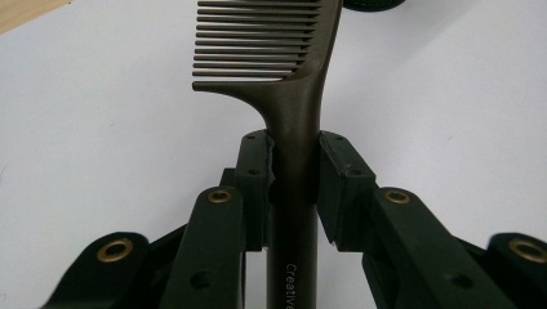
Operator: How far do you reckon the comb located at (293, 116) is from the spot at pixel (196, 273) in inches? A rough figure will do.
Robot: 2 inches
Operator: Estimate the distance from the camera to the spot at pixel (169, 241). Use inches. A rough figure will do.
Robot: 3 inches
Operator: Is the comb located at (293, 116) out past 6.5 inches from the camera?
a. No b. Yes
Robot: a
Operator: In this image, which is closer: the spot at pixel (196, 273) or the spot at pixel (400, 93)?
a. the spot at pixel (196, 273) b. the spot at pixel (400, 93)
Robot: a
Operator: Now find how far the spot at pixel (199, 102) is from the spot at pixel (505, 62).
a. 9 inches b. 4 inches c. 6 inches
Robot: a
